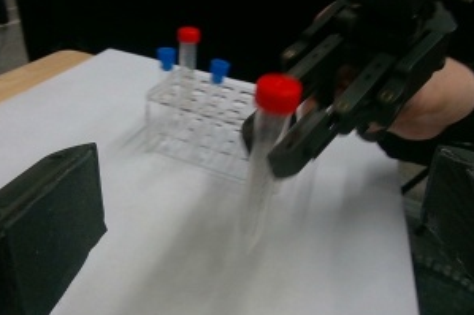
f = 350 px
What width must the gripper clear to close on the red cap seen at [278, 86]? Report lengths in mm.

21 millimeters

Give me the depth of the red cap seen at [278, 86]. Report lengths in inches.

6.3 inches

